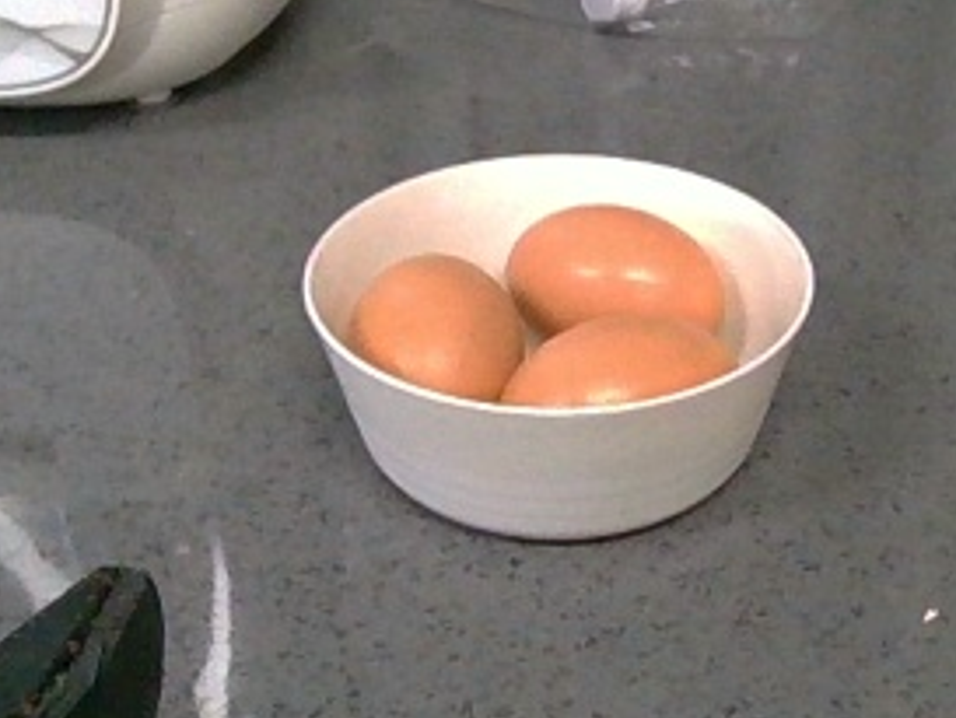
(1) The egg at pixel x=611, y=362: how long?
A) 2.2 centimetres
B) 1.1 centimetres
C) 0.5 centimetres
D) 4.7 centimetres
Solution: D)
